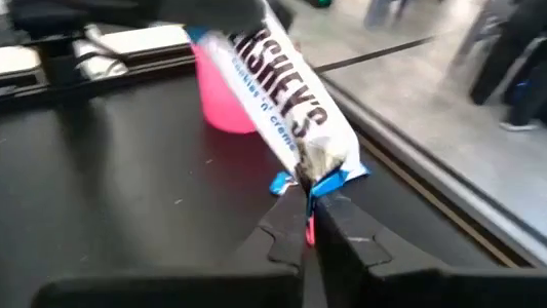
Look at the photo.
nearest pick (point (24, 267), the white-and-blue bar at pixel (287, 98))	The white-and-blue bar at pixel (287, 98)
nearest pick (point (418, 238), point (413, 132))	Point (418, 238)
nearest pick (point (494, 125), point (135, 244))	Point (135, 244)
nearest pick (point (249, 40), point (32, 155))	Point (249, 40)
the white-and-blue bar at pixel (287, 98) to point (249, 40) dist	0.9 inches
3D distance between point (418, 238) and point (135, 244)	13.1 inches
